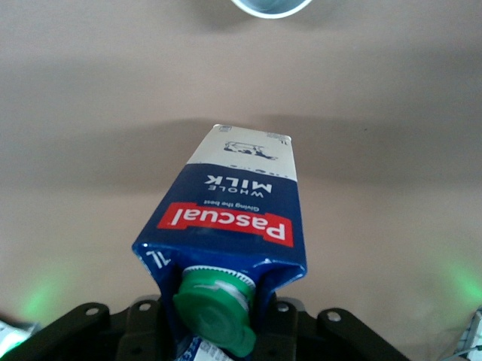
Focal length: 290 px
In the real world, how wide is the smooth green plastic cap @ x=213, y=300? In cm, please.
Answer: Best guess: 2.8 centimeters.
